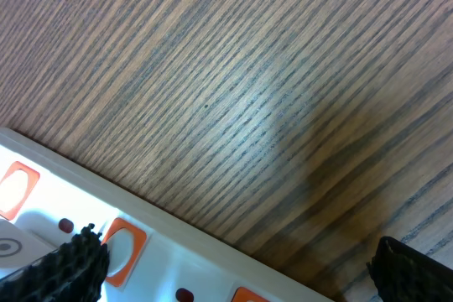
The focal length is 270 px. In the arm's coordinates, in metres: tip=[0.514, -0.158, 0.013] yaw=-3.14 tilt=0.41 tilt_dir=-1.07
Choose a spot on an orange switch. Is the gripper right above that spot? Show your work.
Orange switch: pixel (20, 179)
Spot straight below the gripper: (253, 230)
Error right in the image ≈ -0.095 m
Error up in the image ≈ 0.021 m
Image right, in the arm's axes = (cos(yaw), sin(yaw)) = (cos(-3.14), sin(-3.14)) = (-1.000, -0.002)
Image up, in the arm's axes = (-sin(yaw), cos(yaw)) = (0.002, -1.000)
Move = error right × image right + error up × image up = -0.095 × (-1.000, -0.002) + 0.021 × (0.002, -1.000) = (0.095, -0.021) m
Target = tip + move = (0.514, -0.158) + (0.095, -0.021) = (0.609, -0.179) m
Distance to move = √(0.095² + (-0.021)²) = 0.097 m
Lined up (within 0.02 m)? 0.097 ≥ 0.02, so no
